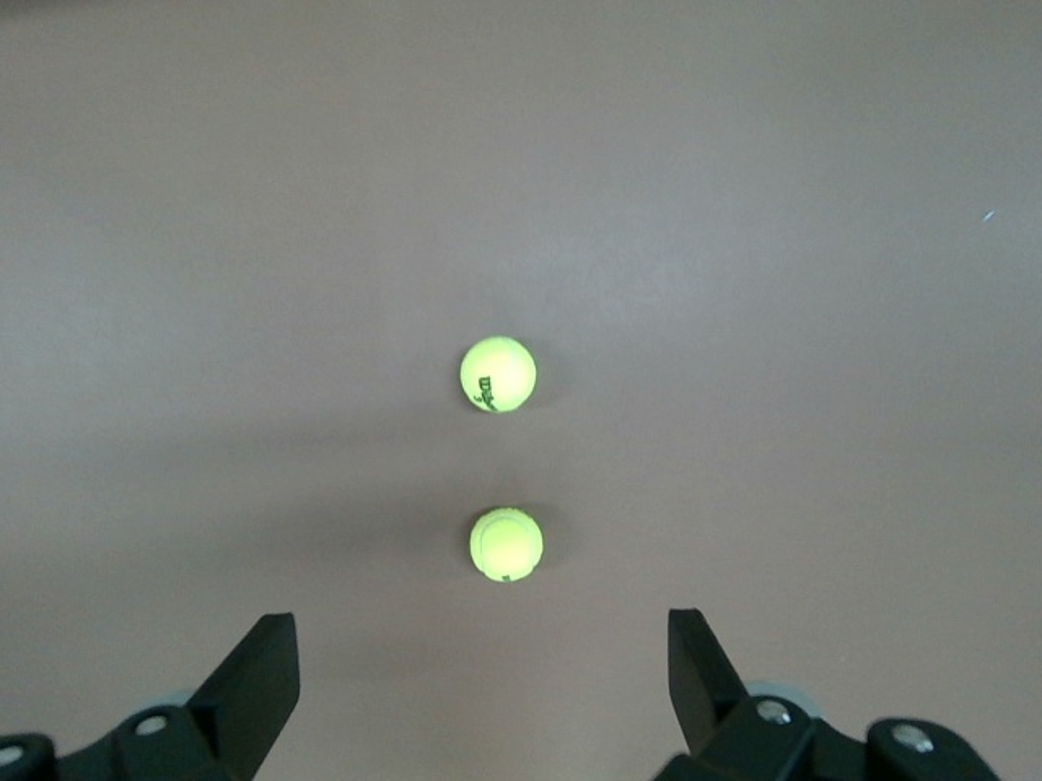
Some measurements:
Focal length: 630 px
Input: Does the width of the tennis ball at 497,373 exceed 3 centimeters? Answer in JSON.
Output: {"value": true}
